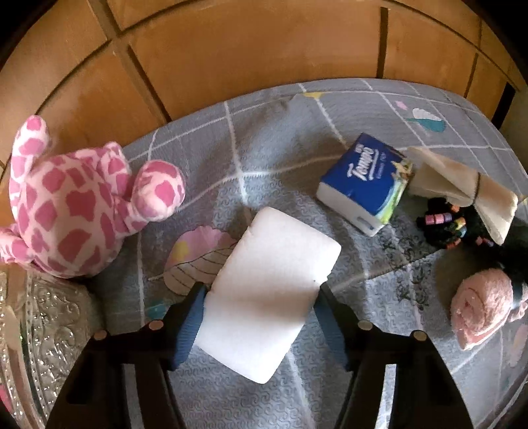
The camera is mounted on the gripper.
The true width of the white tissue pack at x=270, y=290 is 5.5 cm.
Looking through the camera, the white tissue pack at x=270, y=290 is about 10.5 cm away.
